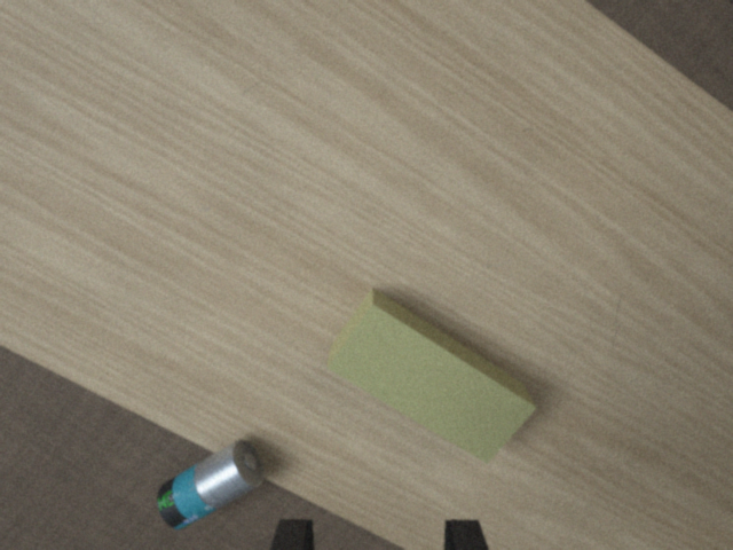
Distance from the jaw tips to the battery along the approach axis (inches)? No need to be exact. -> 4 inches
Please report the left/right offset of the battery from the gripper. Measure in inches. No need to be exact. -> left: 3 inches
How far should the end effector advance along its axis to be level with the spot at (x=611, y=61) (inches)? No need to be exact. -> 5 inches
